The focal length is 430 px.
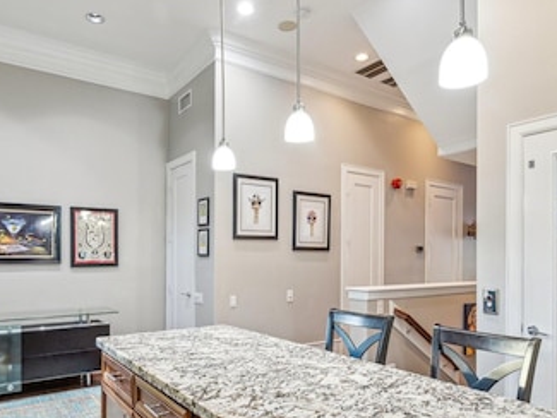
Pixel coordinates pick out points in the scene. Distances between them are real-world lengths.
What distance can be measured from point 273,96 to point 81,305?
3.17 metres

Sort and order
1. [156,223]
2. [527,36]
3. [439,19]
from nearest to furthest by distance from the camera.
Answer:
[527,36]
[439,19]
[156,223]

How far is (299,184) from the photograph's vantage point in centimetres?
499

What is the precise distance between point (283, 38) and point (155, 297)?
10.8ft

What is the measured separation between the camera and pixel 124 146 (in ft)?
17.0

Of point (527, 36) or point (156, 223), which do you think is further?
point (156, 223)

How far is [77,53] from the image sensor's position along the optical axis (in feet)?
15.9

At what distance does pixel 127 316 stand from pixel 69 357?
93 centimetres

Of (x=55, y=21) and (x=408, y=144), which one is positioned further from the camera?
(x=408, y=144)

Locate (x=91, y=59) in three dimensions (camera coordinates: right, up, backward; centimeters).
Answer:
(-211, 165, -496)

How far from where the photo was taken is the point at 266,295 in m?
4.61

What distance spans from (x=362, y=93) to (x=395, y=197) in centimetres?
143

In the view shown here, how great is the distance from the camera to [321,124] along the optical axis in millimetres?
5264

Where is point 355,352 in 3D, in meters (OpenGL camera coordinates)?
(0.40, -0.76, -2.22)

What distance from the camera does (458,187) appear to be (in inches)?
272

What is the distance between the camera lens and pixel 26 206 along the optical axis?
4.47 m

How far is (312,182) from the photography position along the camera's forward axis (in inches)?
201

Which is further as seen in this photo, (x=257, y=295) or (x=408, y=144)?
(x=408, y=144)

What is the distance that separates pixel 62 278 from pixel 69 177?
113cm

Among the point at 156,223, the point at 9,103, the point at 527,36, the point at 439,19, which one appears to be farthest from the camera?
the point at 156,223

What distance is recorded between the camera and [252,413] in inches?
46.4

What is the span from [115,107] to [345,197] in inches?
116

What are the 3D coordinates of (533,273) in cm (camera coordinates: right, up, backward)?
(159, -42, -275)
